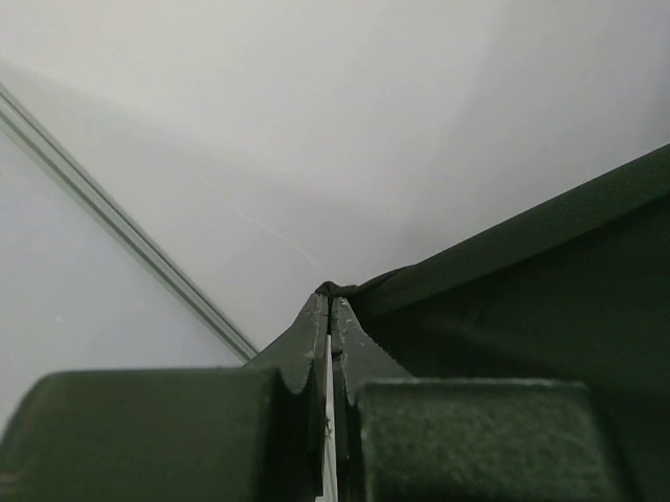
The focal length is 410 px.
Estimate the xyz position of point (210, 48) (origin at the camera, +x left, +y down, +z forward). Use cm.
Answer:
(17.3, -28.4, 55.8)

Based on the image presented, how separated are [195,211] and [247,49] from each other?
26.2cm

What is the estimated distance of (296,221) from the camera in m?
0.708

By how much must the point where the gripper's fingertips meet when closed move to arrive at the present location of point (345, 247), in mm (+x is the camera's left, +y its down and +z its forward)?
(-19, -33, 601)

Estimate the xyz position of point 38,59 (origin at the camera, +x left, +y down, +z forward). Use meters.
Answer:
(0.391, -0.257, 0.530)

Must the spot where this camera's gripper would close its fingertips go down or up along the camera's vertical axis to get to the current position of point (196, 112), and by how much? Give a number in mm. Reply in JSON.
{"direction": "up", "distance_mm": 228}

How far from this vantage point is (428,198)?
729 mm

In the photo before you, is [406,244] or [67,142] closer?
[67,142]

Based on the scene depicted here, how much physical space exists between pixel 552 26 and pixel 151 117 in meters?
0.619

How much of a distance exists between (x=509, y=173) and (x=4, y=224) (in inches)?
29.81

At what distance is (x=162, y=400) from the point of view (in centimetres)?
3.3

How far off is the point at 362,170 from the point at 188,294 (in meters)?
0.371

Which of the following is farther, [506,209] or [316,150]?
[506,209]

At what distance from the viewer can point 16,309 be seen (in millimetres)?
451

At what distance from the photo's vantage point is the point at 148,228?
667mm

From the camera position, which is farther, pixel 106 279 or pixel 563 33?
pixel 563 33

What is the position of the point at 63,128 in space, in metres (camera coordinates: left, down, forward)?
(0.387, -0.180, 0.572)

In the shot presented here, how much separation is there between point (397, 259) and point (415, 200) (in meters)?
0.123

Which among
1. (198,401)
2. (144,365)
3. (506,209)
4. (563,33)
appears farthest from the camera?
(506,209)

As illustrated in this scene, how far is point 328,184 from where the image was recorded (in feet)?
2.247

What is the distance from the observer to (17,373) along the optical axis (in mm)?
425

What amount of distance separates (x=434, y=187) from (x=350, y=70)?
0.248 metres

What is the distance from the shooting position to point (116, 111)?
57.4cm

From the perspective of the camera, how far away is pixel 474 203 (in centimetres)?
75.1

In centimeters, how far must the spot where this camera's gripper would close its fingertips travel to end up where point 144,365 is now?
52.7

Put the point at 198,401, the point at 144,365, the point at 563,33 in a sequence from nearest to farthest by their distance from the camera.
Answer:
1. the point at 198,401
2. the point at 144,365
3. the point at 563,33

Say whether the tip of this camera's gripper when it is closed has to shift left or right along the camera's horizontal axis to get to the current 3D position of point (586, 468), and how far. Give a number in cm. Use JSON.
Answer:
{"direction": "right", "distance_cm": 2.0}
